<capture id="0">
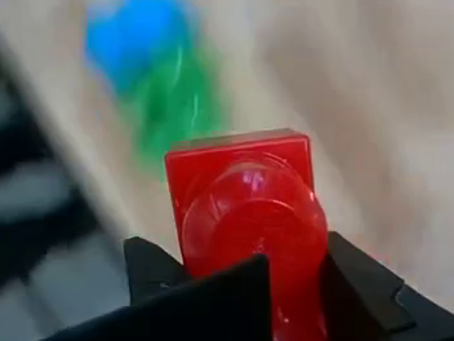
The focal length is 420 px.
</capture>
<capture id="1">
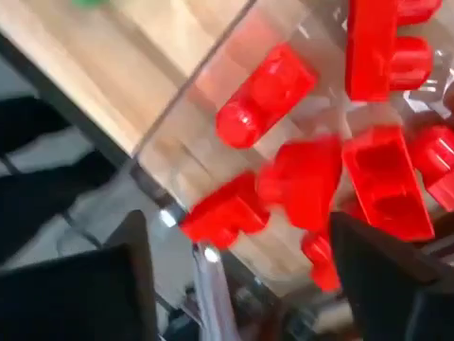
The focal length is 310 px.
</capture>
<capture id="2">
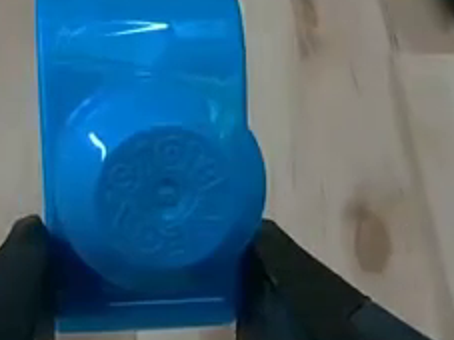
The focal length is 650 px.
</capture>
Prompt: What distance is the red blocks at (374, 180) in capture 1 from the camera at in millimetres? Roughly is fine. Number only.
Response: 160

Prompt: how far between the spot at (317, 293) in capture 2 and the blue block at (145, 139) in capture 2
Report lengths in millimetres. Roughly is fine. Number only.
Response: 28

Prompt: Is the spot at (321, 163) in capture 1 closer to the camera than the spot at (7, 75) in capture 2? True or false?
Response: True

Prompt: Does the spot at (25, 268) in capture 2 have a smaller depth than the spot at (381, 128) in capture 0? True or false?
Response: True

